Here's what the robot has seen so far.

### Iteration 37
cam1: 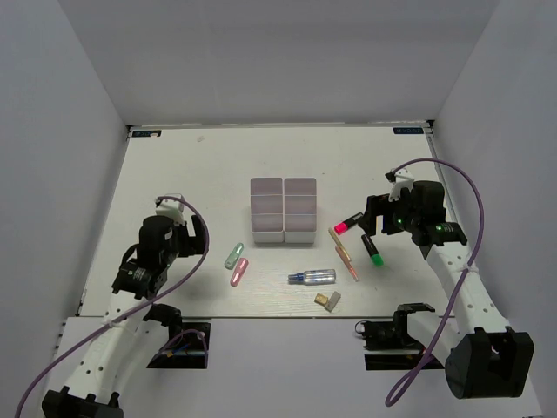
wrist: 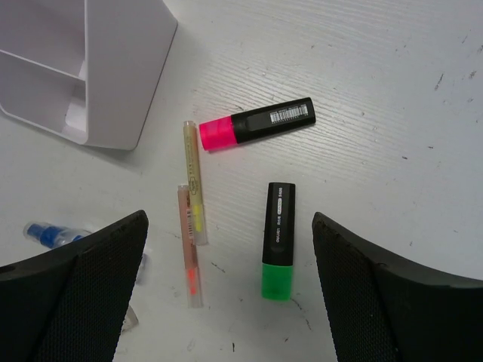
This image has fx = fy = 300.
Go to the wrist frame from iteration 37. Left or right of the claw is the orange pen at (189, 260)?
Left, no doubt.

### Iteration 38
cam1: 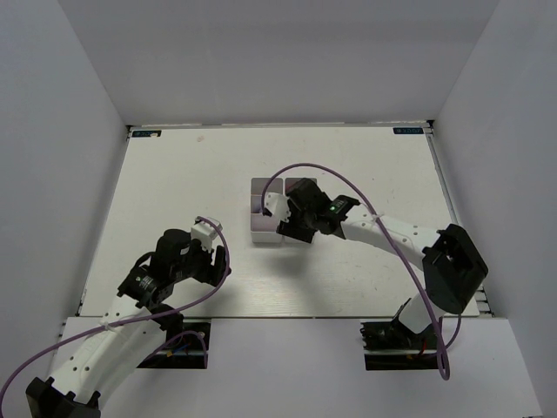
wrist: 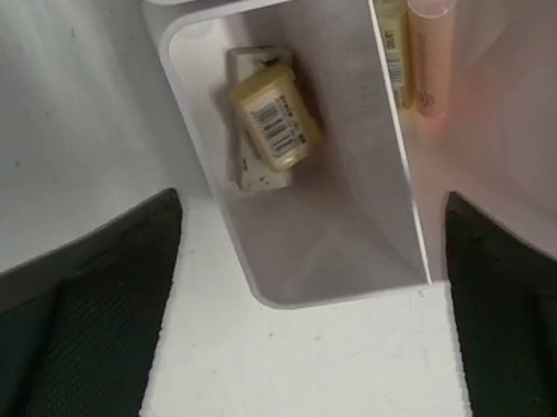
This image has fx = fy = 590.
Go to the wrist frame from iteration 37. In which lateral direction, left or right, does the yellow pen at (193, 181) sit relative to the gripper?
My answer: left.
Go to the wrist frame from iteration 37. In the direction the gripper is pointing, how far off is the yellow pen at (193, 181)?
That'd be 10.0 centimeters.
